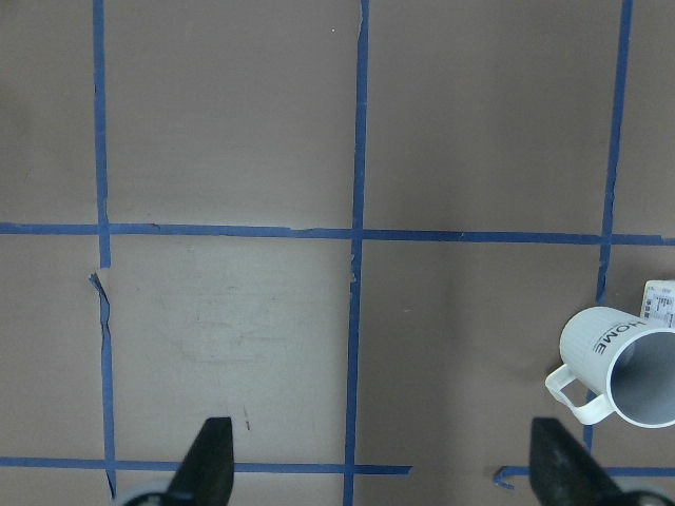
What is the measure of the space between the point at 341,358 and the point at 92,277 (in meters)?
0.255

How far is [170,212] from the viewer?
46.9 cm

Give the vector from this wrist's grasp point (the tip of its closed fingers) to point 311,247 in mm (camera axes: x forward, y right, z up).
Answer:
(314, -40, 65)

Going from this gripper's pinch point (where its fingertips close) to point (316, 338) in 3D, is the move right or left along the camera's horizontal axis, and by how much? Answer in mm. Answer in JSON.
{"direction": "left", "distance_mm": 35}

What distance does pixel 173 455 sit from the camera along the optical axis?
1.626 feet

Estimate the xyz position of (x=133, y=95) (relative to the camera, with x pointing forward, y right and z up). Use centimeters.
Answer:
(45.7, -19.3, 14.9)

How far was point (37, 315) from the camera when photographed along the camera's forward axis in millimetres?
479

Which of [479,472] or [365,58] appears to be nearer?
[365,58]

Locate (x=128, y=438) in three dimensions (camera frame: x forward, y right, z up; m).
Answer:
(0.493, -0.214, -0.185)

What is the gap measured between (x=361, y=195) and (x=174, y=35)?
22.7 centimetres

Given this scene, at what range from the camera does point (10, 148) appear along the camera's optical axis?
461 millimetres

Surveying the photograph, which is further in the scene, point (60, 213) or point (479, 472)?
point (479, 472)

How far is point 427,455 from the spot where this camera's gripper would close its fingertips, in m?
0.376

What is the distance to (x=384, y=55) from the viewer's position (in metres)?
0.455

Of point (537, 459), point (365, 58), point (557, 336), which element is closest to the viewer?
point (537, 459)

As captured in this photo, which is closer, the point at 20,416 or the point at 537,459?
the point at 537,459

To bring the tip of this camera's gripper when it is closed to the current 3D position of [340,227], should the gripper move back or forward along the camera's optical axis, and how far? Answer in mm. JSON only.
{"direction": "forward", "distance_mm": 312}

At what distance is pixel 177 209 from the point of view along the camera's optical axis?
469mm

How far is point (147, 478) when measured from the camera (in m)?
0.498

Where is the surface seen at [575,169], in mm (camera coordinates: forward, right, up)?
(468, 225, 82)

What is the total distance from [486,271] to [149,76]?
0.370m

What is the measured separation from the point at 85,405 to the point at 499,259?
43.5 centimetres

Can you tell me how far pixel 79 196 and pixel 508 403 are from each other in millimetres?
467

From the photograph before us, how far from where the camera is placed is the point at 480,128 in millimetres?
463

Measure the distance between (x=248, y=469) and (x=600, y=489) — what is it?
1.472ft

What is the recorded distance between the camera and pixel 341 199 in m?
0.470

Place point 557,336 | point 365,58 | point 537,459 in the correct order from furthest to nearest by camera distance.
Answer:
point 557,336 > point 365,58 > point 537,459
